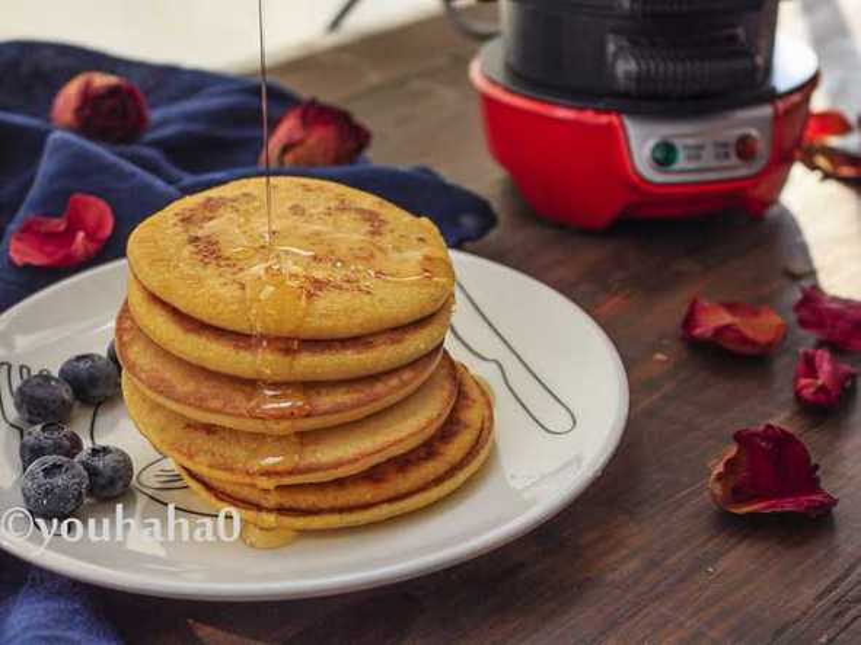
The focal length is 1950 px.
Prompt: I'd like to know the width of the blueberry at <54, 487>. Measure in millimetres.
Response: 19 millimetres

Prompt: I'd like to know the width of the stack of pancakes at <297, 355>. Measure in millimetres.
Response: 105 millimetres

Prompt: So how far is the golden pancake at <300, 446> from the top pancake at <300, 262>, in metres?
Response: 0.058 metres

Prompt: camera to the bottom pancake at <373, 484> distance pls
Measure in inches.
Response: 22.9 inches

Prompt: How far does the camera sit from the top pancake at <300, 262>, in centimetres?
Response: 59.4 centimetres

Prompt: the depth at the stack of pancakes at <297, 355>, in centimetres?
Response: 56.7 centimetres

